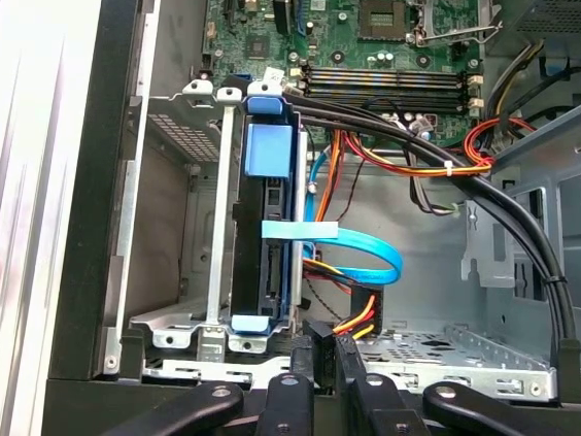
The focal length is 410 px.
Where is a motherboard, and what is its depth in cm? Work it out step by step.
Pixel: (368, 24)
Opposite edges: (207, 16), (482, 45)
Span in pixels = √((482 − 207)² + (45 − 16)²) = 277 px
Actual span ≈ 24.6 cm
Depth = focal length × actual span ÷ span in pixels = 410 × 24.6 ÷ 277 = 36.4 cm
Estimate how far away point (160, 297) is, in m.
0.282
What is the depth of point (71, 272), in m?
0.177
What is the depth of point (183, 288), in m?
0.339
